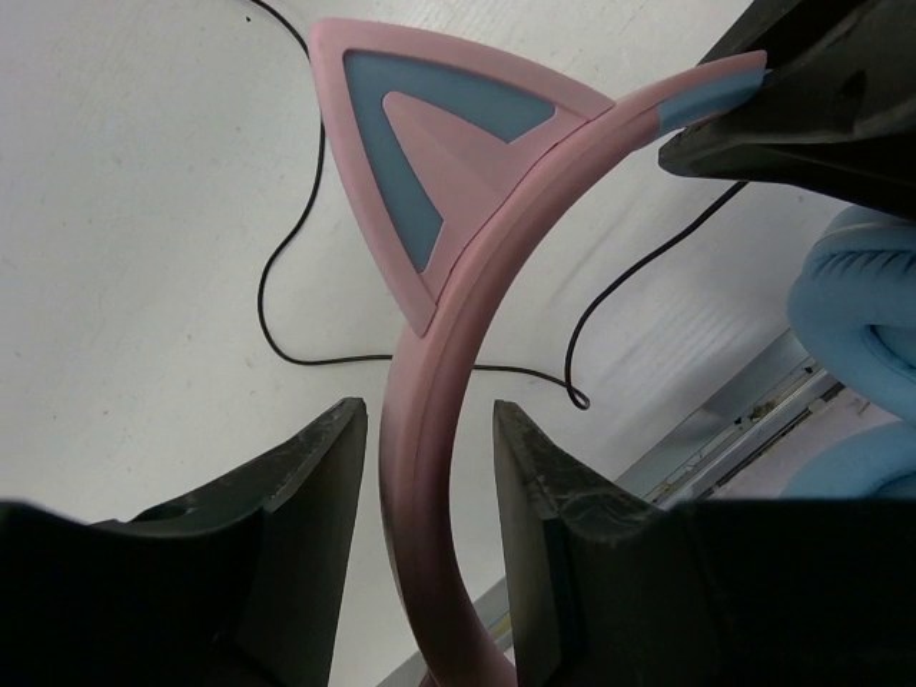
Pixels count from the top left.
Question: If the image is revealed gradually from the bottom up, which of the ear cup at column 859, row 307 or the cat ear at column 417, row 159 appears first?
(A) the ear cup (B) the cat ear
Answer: A

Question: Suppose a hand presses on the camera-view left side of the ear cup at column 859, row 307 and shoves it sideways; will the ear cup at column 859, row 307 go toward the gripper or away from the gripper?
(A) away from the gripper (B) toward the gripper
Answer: A

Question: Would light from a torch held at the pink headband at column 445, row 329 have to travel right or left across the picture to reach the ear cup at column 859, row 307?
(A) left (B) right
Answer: B

